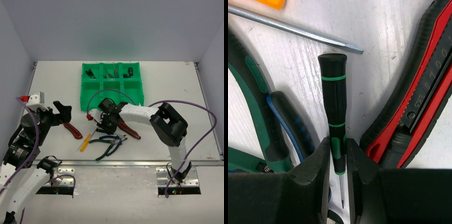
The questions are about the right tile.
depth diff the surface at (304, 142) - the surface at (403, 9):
3.0 centimetres
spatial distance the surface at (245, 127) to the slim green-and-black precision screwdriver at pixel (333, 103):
8.3 centimetres
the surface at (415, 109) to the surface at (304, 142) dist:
8.0 centimetres
